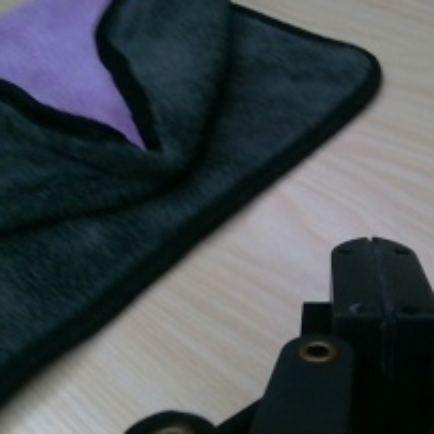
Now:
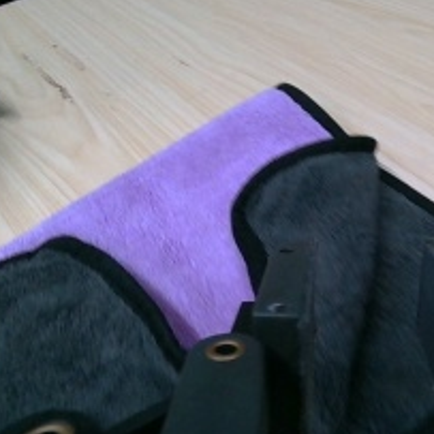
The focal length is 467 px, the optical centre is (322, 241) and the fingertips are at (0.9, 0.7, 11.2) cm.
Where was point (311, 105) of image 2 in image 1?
out of view
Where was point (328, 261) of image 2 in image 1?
[181, 54]
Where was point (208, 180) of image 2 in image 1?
[74, 23]
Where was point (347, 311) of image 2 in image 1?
[196, 81]
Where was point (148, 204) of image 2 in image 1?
[15, 43]
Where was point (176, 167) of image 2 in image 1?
[41, 14]
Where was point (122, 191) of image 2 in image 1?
out of view
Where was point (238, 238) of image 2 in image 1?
[103, 57]
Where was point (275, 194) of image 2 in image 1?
[131, 13]
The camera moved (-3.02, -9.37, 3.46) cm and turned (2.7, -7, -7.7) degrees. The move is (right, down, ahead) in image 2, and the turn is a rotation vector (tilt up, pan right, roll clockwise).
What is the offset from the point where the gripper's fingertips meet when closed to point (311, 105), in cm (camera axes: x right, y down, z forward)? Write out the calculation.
In image 1: out of view, so can't triangulate
Depth by eye ≈ 27.0 cm
Right of the camera = (x - centre x) · depth / focal length = (311 - 322) · 27.0 / 467 = -0.6 cm
Down from the camera = (y - centre y) · depth / focal length = (105 - 241) · 27.0 / 467 = -7.9 cm
Offset = (right, down, depth) - fingertips = (-0.6, -7.9, 27.0) - (0.9, 0.7, 11.2) = (-1.5, -8.6, 15.8) cm
Between the fingers? no
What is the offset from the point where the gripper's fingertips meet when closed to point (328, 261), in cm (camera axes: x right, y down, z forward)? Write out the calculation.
In image 1: (181, 54)
Lens distortion: small
Corrected for the turn = (181, 54) rotated by (-2.7, 7, 7.7) degrees = (267, 71)
Shift in y = 71 - 261 = -190 px
Pixels from centre = 71 - 241 = -170 px
Depth = (focal length · move down - pixels from centre · move ahead) / shift = (467 · (-9.37) - (-170) · 3.46) / (-190) = (-4375.79 - (-588.2)) / (-190) = -3787.59 / (-190) = 19.9 cm
Right of the camera = (x - centre x) · depth / focal length = (328 - 322) · 19.9 / 467 = 0.3 cm
Down from the camera = (y - centre y) · depth / focal length = (261 - 241) · 19.9 / 467 = 0.9 cm
Offset = (right, down, depth) - fingertips = (0.3, 0.9, 19.9) - (0.9, 0.7, 11.2) = (-0.6, 0.2, 8.7) cm
Between the fingers? no
